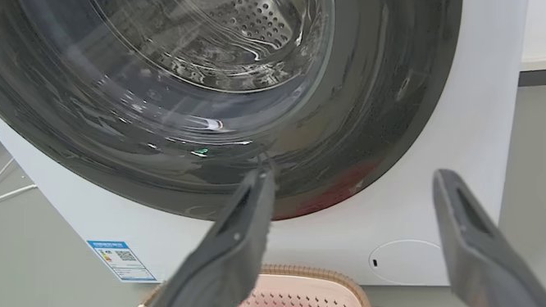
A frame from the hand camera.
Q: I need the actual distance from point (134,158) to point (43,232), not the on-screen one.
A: Best guess: 67.5 centimeters.
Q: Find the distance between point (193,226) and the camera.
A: Roughly 61.5 centimeters.
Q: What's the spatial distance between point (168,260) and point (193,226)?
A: I'd say 11.9 centimeters.
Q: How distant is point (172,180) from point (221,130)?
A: Straight line: 8.8 centimeters.
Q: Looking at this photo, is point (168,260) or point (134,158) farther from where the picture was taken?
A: Point (168,260), it's more distant.
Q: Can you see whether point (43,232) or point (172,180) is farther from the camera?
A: Point (43,232).
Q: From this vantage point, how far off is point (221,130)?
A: 48.4 centimeters or so.
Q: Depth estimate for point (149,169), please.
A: That's 51.2 centimeters.
